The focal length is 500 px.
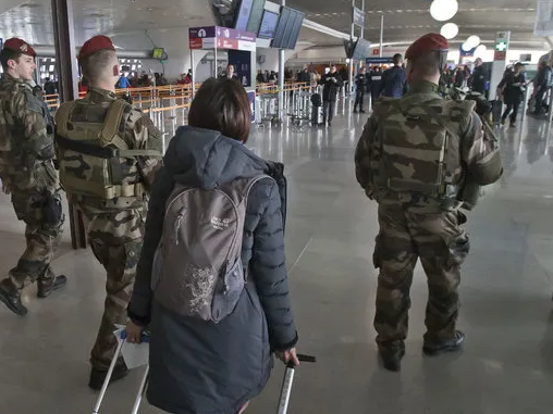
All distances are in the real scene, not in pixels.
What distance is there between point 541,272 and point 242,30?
992 centimetres

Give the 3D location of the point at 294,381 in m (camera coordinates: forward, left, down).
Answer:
(2.78, -0.10, 0.98)

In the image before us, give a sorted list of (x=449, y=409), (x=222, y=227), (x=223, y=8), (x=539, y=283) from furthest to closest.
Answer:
(x=223, y=8)
(x=539, y=283)
(x=449, y=409)
(x=222, y=227)

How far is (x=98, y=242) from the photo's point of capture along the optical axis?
2626 millimetres

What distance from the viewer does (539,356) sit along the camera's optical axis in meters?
3.08

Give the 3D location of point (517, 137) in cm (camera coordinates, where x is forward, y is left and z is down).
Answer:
(1190, -564, -163)

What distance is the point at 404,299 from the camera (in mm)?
2910

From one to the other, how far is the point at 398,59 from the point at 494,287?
26.9 ft

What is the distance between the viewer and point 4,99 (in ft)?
10.5

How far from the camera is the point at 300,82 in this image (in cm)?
2060

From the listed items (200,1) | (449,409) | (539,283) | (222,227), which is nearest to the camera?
(222,227)

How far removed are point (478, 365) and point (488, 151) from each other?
128 cm

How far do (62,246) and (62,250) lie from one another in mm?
142

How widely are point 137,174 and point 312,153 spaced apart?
7.67m

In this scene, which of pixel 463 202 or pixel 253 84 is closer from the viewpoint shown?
pixel 463 202

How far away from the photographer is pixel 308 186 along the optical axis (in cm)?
733

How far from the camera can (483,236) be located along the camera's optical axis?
5193mm

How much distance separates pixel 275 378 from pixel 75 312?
161 centimetres

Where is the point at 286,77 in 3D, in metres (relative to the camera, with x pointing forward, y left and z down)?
(28.66, -0.58, -7.45)

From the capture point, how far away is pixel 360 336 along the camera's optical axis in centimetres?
329

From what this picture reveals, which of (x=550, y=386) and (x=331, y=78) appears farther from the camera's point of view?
(x=331, y=78)

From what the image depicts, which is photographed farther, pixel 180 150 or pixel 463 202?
pixel 463 202

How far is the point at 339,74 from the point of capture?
15965 millimetres
